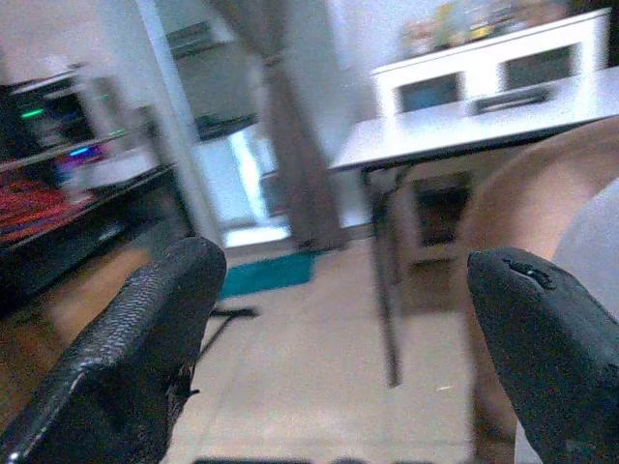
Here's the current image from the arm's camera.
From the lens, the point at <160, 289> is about 71 mm away.
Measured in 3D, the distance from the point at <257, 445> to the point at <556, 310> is 1112 mm.
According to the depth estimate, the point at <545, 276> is 73 mm from the camera.
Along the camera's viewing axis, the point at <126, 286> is 72 mm out.
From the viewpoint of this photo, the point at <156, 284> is 71 mm away.
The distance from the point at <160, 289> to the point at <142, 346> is 11 mm.
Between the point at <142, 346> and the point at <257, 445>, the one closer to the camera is the point at <142, 346>.
